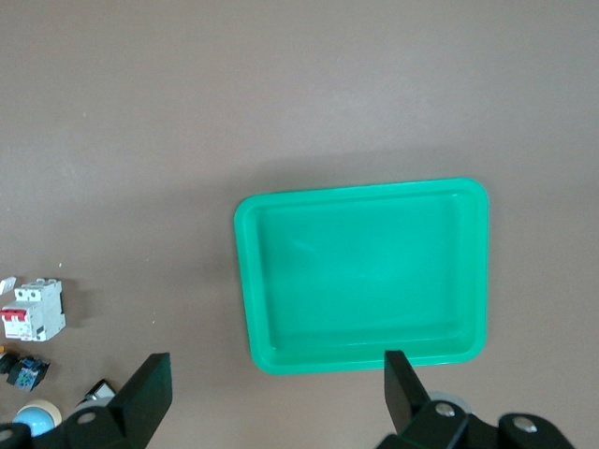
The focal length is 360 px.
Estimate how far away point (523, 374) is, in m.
0.54
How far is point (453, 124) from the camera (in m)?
0.47
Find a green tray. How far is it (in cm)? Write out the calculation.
Pixel: (366, 270)
Edge pixels: (241, 288), (488, 268)
Apparent size = sqrt((488 - 241)^2 + (288 - 268)^2) = 248 px
Physical size: about 33.7 cm
Depth = focal length * physical size / apparent size = 360 * 33.7 / 248 = 48.9 cm
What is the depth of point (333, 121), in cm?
47.4
